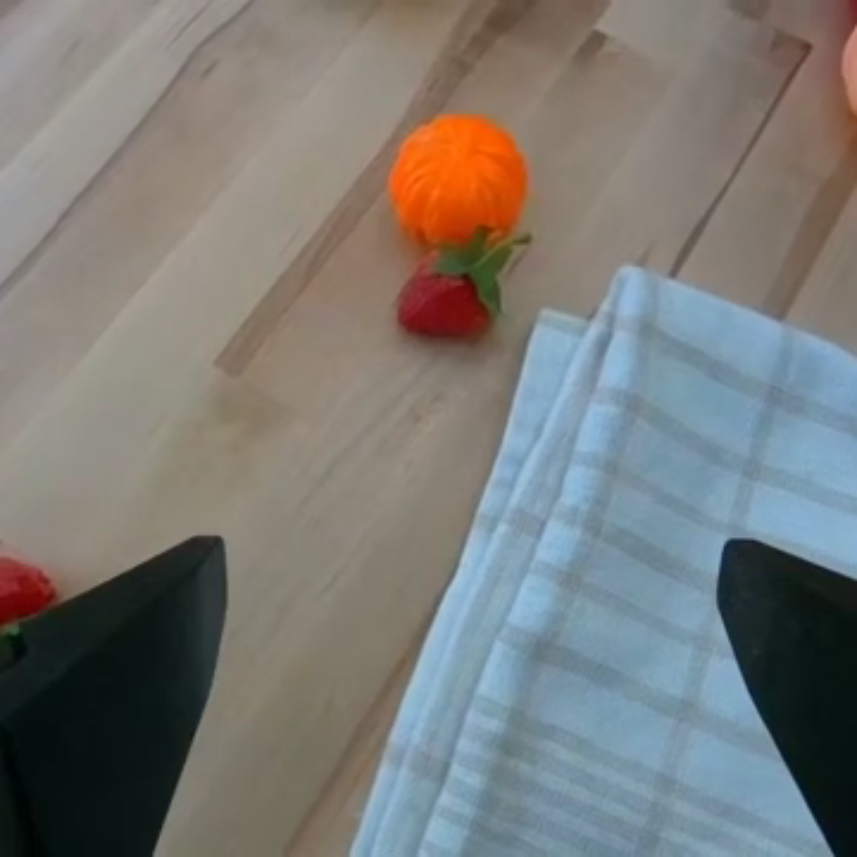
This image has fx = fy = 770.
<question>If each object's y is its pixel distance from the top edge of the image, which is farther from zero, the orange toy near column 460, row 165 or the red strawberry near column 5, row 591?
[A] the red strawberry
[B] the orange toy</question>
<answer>A</answer>
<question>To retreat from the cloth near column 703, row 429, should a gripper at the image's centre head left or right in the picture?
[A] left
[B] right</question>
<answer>A</answer>
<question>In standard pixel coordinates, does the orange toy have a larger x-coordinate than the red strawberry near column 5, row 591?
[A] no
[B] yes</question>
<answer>B</answer>
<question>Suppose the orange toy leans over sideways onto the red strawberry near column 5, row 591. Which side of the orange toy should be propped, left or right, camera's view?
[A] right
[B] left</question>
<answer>B</answer>
